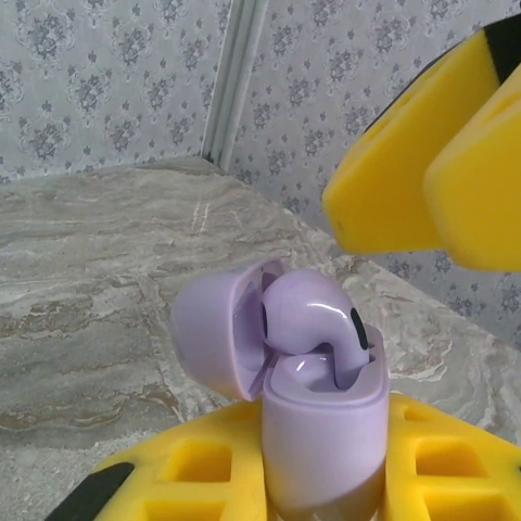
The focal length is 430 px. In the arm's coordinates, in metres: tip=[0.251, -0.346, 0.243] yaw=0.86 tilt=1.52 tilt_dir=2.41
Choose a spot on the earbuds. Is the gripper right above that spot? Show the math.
Earbuds: at (308, 309)
Going straight down, the gripper lands at: (325, 421)
Offset right in the picture ≈ -0.013 m
Offset up in the picture ≈ -0.005 m (measured in the arm's xy plane; from this camera angle, the point appears above the landing spot)
Picture right, in the arm's axes = (cos(yaw), sin(yaw)) = (cos(0.86), sin(0.86)) = (0.652, 0.758)
Picture up, in the arm's axes = (-sin(yaw), cos(yaw)) = (-0.758, 0.652)
Move = offset right · picture right + offset up · picture up = -0.013 · (0.652, 0.758) + (-0.005) · (-0.758, 0.652) = (-0.005, -0.013) m
Goal = tip + move = (0.251, -0.346) + (-0.005, -0.013) = (0.246, -0.359) m
Length of the move = √((-0.005)² + (-0.013)²) = 0.014 m
Lined up (within 0.02 m)? 0.014 < 0.02, so yes
